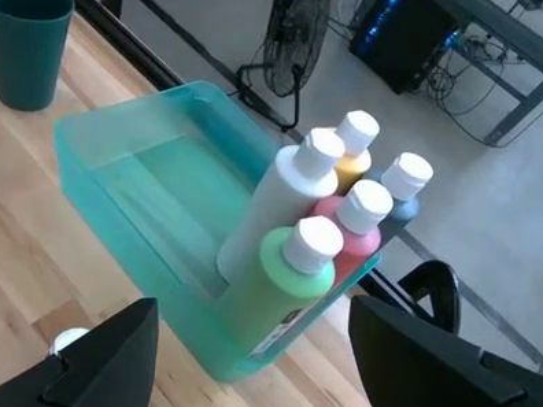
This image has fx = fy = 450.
Down or up in the picture: which way must the dark cup at 26,44 go to end up at the green tray at 137,181?
Answer: down
Tell me: right or left, which direction moves the gripper away from the green tray at 137,181?
Answer: right
quick one: does the dark cup at 26,44 have to move left or right to line up with the gripper?
Answer: right
